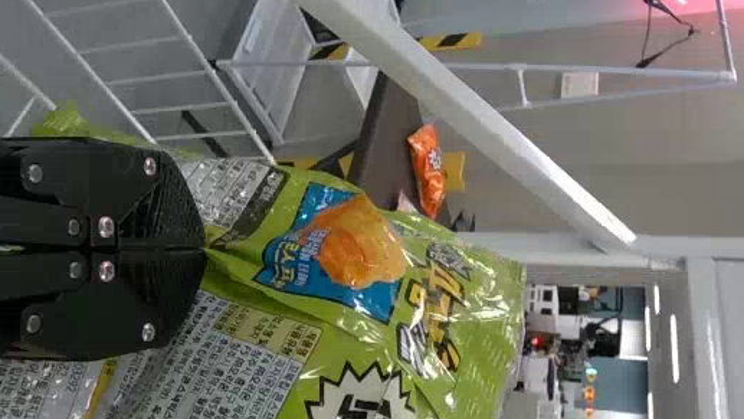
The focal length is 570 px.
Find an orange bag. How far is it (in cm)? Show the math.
Pixel: (425, 141)
Opposite edges: (420, 127), (437, 210)
Apparent span = √((437 - 420)² + (210 - 127)²) = 85 px
Actual span ≈ 23.7 cm
Distance = focal length × actual span / apparent span = 570 × 23.7 / 85 = 158.9 cm
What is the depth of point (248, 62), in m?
1.929
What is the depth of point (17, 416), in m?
0.148
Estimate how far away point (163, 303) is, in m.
0.150
